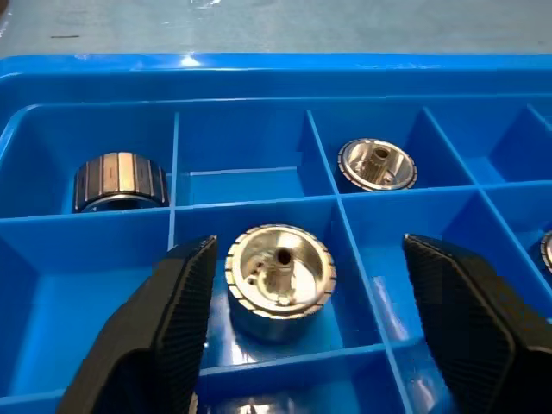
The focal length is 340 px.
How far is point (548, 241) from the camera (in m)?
0.136
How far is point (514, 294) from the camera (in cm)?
6.9
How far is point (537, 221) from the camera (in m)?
0.160
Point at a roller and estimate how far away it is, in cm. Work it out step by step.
Pixel: (279, 276)
Edge pixels: (280, 224), (280, 341)
Size in pixels = 341 − 224 = 117 px
True size ≈ 4.1 cm
Depth = focal length × true size / size in pixels = 340 × 4.1 / 117 = 11.9 cm
